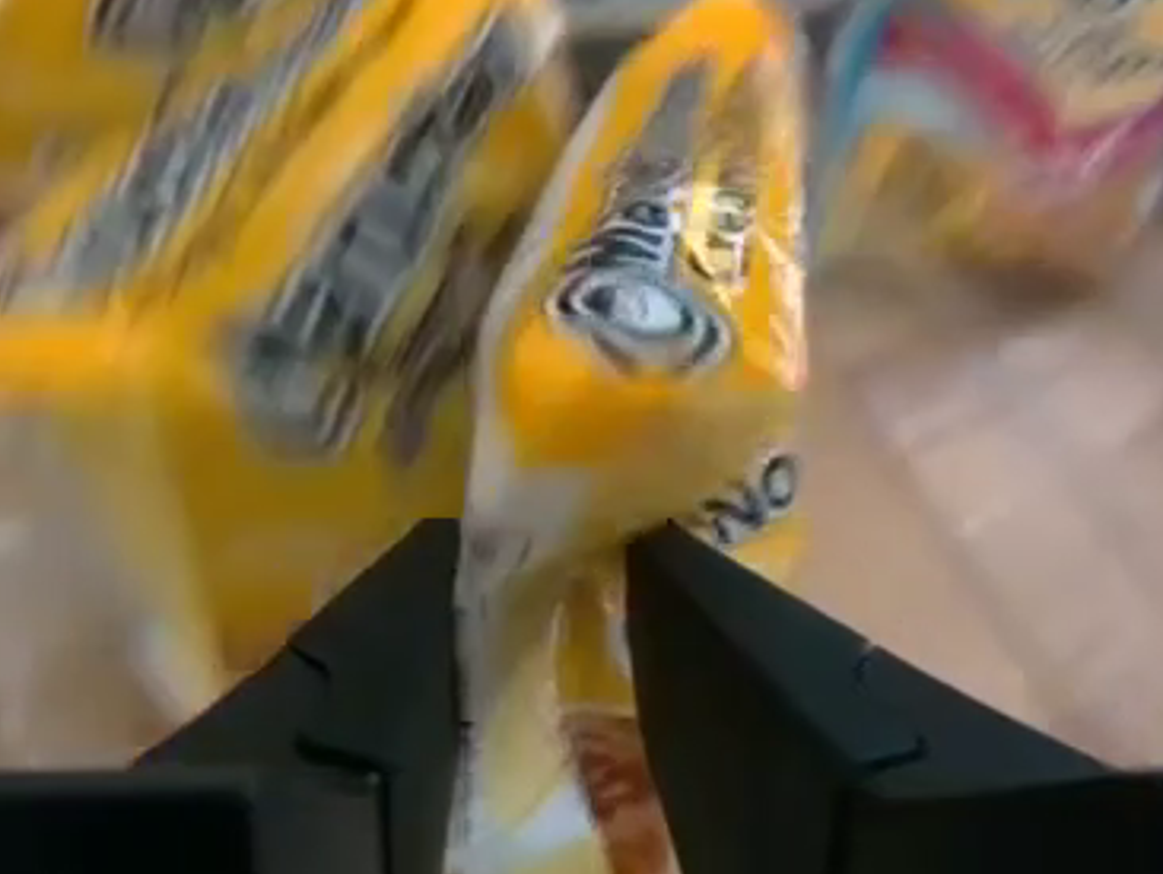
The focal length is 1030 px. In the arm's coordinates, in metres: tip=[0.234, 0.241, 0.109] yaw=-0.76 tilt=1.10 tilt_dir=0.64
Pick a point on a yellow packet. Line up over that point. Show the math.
Yellow packet: at (646, 313)
Going straight down, the gripper lands at: (543, 569)
Error right in the image ~ -0.002 m
Error up in the image ~ 0.008 m
Image right, in the arm's axes = (cos(yaw), sin(yaw)) = (cos(-0.76), sin(-0.76)) = (0.725, -0.689)
Image up, in the arm's axes = (-sin(yaw), cos(yaw)) = (0.689, 0.725)
Move = error right * image right + error up * image up = -0.002 * (0.725, -0.689) + 0.008 * (0.689, 0.725) = (0.004, 0.007) m
Goal = tip + move = (0.234, 0.241) + (0.004, 0.007) = (0.238, 0.248) m
Distance to move = sqrt(0.004**2 + 0.007**2) = 0.008 m
Lined up before the move (within 0.02 m)? 0.008 < 0.02, so yes
